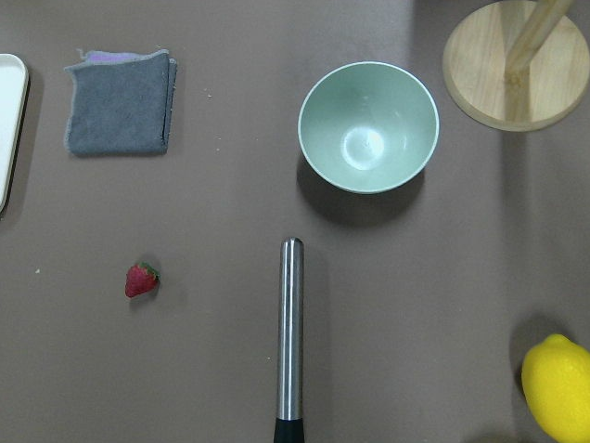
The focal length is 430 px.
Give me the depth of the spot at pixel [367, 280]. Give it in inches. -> Approx. 17.2 inches.
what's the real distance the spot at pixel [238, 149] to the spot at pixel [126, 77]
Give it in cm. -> Approx. 16.7 centimetres.
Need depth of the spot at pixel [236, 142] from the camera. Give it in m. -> Approx. 0.487 metres.
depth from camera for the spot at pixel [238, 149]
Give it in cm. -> Approx. 48.5 centimetres.
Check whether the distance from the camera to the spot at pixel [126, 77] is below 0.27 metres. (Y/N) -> N.
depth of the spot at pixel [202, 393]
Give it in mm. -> Approx. 435 millimetres.
